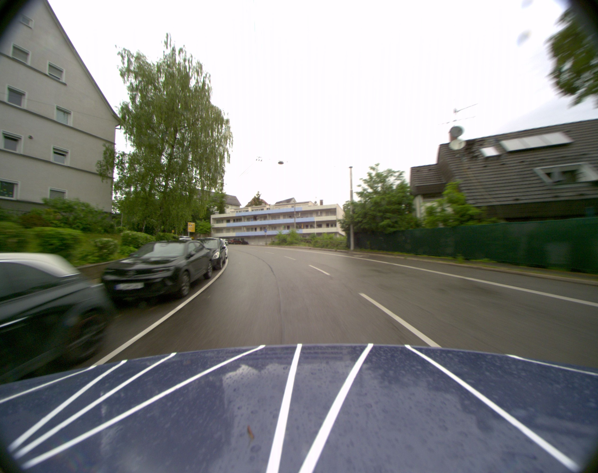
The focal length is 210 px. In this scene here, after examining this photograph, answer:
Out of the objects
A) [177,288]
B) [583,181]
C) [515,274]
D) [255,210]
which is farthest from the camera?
[255,210]

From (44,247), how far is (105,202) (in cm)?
1385

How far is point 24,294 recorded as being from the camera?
2325 mm

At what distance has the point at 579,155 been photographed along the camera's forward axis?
11818 mm

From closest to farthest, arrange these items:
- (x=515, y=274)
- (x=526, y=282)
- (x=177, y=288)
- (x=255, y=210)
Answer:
1. (x=177, y=288)
2. (x=526, y=282)
3. (x=515, y=274)
4. (x=255, y=210)

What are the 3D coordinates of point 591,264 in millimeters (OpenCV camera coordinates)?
(9394, 833, 6767)

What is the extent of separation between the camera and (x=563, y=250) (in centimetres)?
730

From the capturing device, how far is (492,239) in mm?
9646

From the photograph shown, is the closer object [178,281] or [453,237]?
[178,281]

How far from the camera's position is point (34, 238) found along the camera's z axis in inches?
235

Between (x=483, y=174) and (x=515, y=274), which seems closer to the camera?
(x=515, y=274)

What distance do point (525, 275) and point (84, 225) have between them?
2161 cm

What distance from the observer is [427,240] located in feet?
44.5

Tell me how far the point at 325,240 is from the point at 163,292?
73.2ft

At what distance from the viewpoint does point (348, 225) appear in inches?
840

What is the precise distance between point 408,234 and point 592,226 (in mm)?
8466

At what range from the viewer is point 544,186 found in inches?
444

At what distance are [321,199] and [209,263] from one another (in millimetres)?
52879

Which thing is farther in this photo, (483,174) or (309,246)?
(309,246)

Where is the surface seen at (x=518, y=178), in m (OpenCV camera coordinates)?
(12.66, -3.49, 12.17)

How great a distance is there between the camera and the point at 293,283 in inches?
299

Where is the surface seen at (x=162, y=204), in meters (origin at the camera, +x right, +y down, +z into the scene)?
(-10.98, -2.77, 16.74)

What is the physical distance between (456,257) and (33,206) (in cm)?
2595
